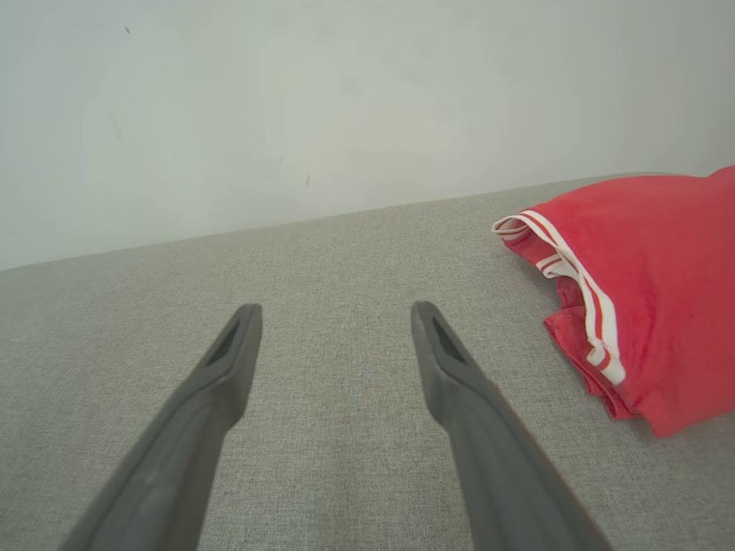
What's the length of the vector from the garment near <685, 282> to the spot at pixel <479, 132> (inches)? about 16.0 in
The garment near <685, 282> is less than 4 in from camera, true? no
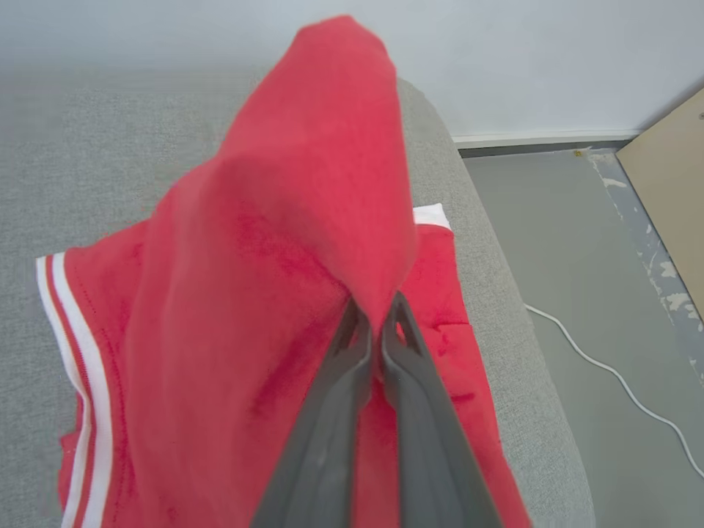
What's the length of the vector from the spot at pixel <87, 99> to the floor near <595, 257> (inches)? about 37.9 in
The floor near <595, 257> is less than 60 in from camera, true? yes
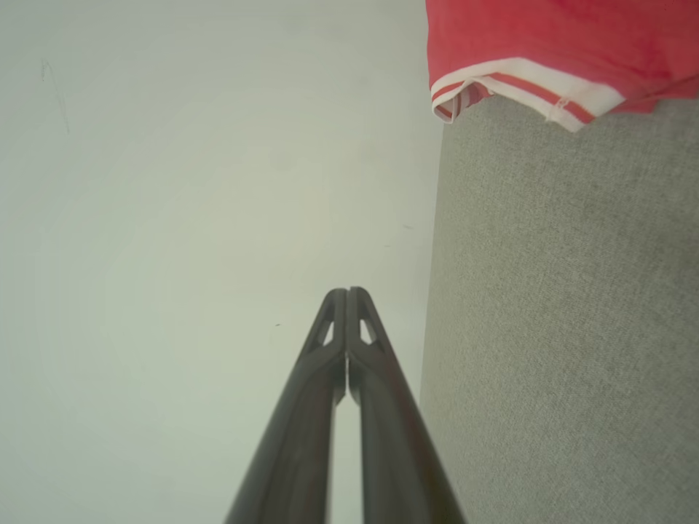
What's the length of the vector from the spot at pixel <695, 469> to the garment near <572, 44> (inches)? about 6.7 in
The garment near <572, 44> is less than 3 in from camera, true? no
